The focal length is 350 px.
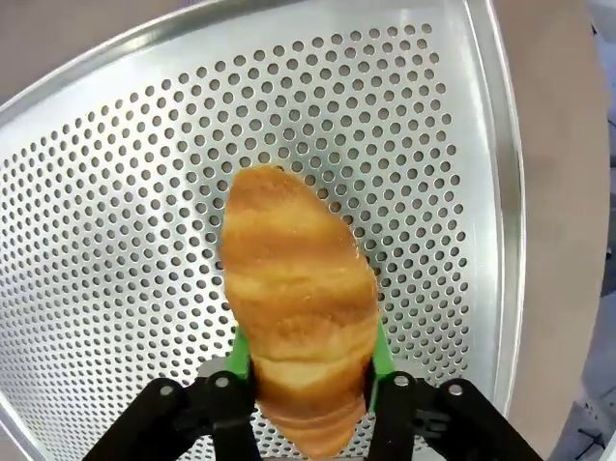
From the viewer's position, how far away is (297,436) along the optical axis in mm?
123

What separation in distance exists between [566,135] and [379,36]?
0.370 ft

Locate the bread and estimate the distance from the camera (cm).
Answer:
(300,300), 10.7 cm

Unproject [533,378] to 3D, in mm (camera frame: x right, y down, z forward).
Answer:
(158, 103, 194)

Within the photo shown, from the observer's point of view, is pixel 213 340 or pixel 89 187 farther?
pixel 213 340

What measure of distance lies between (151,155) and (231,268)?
0.07 m

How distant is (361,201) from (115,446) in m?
0.13

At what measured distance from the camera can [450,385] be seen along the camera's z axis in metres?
0.10

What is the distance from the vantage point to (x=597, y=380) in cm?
127.3

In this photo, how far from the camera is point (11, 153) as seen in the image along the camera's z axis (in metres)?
0.14

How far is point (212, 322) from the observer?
0.17 m

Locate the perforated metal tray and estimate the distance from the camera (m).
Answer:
(116, 192), 0.146 m

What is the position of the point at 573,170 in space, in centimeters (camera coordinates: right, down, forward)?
(14.6, -3.4, 15.2)

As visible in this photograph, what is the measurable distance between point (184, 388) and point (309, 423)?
4.9 centimetres

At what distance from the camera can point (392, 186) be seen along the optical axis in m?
0.15

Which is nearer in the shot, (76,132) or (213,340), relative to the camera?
(76,132)

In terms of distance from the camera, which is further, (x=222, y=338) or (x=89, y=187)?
(x=222, y=338)

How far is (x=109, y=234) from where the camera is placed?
0.15 meters

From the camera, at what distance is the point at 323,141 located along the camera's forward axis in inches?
5.72
